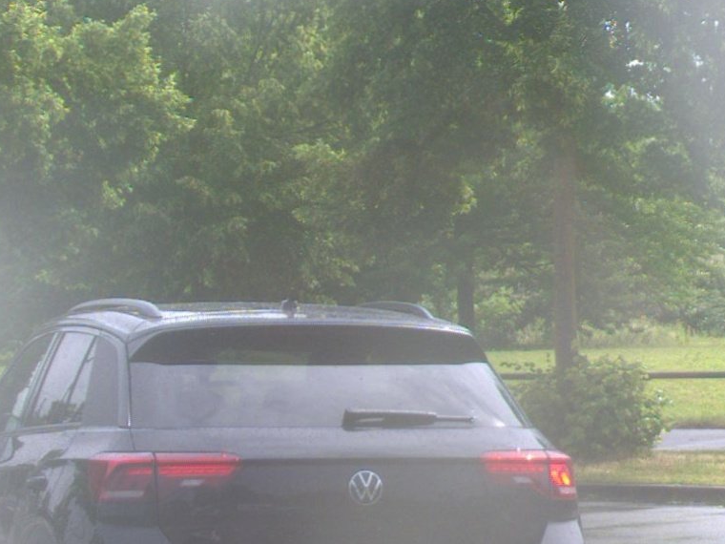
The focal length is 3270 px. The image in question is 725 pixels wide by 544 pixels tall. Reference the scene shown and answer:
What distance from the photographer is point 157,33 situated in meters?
39.0

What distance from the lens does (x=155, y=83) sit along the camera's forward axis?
38831 mm

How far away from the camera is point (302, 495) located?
9.79 m

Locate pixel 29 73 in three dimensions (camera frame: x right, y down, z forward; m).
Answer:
(-3.81, -2.26, 37.74)

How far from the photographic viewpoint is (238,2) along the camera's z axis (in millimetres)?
44125

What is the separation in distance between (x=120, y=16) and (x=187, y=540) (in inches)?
1386

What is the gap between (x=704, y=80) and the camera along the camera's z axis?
104 feet

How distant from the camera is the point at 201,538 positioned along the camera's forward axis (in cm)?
979

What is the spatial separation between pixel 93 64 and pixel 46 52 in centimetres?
134

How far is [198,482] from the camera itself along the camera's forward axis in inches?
390

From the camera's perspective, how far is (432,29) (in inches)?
1285

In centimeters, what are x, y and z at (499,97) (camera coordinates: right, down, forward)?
(135, -171, 3235)

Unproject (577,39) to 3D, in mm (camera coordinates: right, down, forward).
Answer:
(2132, -2289, 32458)

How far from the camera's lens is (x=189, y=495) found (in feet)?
32.4

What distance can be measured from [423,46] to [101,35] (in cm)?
1154
